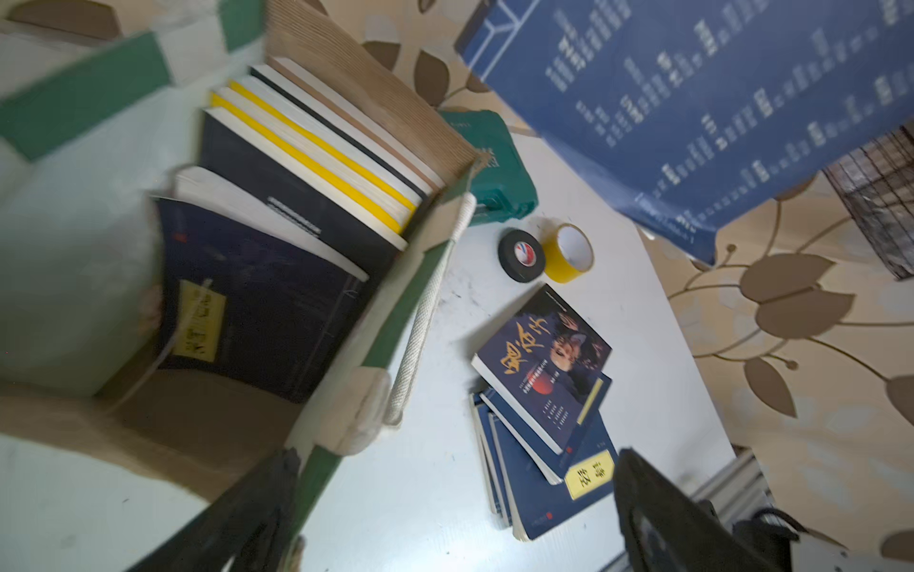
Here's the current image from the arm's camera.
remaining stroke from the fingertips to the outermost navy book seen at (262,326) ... 6.4 inches.
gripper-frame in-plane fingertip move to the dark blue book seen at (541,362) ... Right: 4.7 inches, down: 7.9 inches.
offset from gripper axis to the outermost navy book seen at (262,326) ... Left: 6.4 inches, down: 2.5 inches.
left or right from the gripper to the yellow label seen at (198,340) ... Left.
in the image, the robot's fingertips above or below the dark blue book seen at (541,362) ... Below.
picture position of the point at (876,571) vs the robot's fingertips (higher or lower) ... Lower.
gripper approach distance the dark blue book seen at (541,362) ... 11.2 inches.
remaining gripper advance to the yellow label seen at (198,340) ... 6.5 inches.
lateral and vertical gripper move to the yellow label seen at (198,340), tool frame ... Left: 8.9 inches, down: 3.1 inches.
